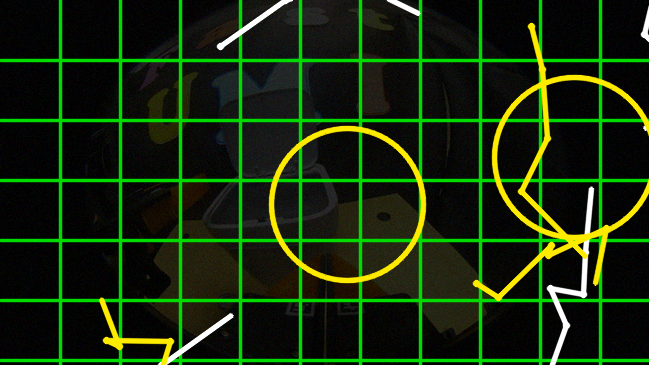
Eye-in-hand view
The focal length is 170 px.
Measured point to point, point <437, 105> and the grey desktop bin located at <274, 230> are 670 millimeters apart.
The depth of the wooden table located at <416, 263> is 329 millimeters.
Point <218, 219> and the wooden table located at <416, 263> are 421 millimeters apart.
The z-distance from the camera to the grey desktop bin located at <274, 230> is 164 millimeters.
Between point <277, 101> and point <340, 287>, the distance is 269 millimeters.
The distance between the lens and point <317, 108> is 397 millimeters.
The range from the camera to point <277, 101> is 208 millimeters.
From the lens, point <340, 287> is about 90 millimeters away.
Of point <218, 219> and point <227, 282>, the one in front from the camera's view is point <218, 219>.
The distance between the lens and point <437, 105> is 397 millimeters.
